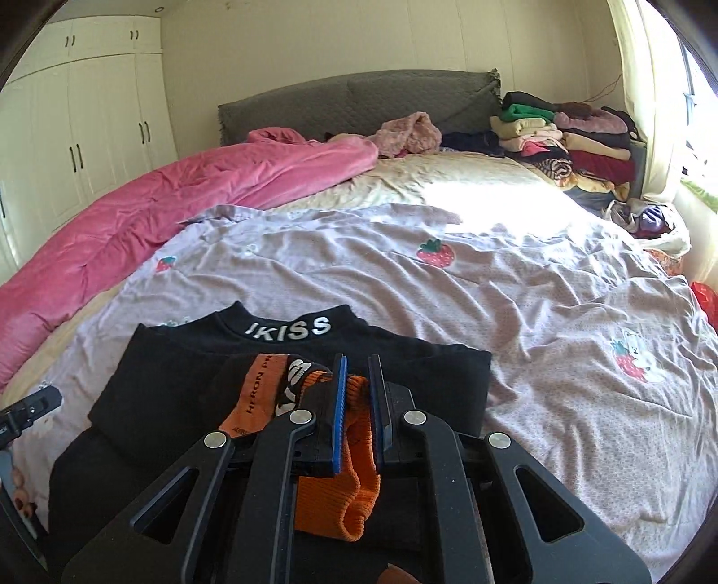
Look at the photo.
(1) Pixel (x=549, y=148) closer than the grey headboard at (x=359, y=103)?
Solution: yes
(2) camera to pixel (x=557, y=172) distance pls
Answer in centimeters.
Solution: approx. 107 cm
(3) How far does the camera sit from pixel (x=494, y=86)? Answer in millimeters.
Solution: approx. 1339 mm
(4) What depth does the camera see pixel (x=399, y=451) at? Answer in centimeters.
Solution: approx. 7 cm
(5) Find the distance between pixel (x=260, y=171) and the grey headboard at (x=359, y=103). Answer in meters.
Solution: approx. 1.30 m
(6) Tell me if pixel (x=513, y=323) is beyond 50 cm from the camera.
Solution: no
